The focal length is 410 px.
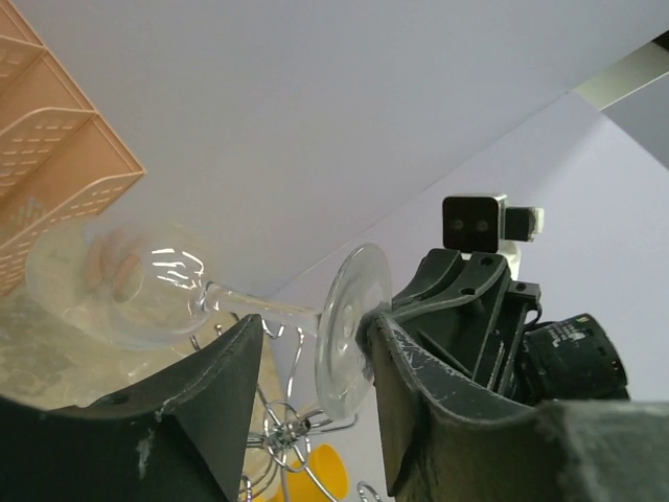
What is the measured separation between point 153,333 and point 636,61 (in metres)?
2.830

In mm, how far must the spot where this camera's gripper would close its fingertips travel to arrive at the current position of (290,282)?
973

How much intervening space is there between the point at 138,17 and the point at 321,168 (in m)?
0.410

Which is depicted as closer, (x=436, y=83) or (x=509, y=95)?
(x=436, y=83)

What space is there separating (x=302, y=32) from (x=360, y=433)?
0.758 metres

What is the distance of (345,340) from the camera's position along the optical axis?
0.523 ft

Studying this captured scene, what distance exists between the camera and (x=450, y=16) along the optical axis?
26.75 inches

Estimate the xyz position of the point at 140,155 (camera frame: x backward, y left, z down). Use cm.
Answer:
(-68.4, 33.7, -16.8)

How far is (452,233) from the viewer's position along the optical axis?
29.6 centimetres

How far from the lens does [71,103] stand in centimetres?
44.1

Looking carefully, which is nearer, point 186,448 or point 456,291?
point 186,448

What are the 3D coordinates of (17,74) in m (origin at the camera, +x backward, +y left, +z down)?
(-0.431, 0.345, -0.192)

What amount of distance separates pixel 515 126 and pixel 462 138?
14.1cm

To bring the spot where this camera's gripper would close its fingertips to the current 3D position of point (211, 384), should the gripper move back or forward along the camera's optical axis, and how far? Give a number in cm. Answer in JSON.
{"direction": "back", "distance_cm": 6.6}

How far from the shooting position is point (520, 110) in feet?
2.977

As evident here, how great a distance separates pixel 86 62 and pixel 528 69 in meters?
0.792

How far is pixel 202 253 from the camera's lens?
0.203 metres

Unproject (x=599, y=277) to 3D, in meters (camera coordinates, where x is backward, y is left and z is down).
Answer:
(-0.754, -0.487, 0.043)

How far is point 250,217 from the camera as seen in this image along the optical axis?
879 mm

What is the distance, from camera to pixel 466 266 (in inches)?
9.74

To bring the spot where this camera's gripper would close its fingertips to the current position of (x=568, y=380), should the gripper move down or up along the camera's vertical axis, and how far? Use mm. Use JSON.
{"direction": "down", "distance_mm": 61}

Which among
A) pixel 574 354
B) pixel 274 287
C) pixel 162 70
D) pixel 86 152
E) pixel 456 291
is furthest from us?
pixel 274 287

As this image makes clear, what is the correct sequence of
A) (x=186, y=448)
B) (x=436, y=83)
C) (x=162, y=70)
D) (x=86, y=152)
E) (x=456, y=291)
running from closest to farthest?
(x=186, y=448)
(x=456, y=291)
(x=86, y=152)
(x=162, y=70)
(x=436, y=83)

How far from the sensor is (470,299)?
0.720 ft

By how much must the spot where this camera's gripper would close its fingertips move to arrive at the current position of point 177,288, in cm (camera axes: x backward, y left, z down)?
(-4.5, 6.9, -0.9)

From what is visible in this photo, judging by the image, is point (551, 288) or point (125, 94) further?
point (551, 288)

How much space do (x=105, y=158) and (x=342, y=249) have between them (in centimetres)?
67.8
